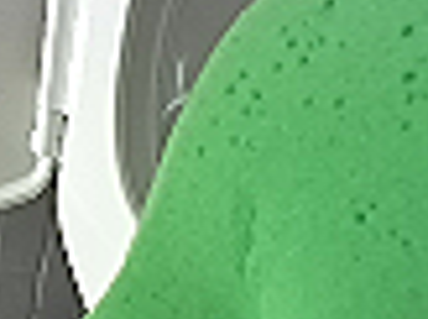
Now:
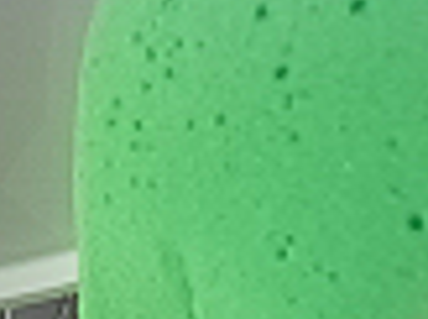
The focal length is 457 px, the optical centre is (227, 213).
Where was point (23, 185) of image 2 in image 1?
out of view
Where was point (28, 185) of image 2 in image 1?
out of view
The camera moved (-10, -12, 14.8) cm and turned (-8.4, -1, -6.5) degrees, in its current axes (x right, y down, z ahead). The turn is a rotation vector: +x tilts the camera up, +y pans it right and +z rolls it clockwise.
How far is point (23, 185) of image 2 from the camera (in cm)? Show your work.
In image 1: out of view, so can't triangulate
Depth by eye ~ 21.4 cm
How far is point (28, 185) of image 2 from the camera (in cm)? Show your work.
In image 1: out of view, so can't triangulate
Depth by eye ~ 21.5 cm
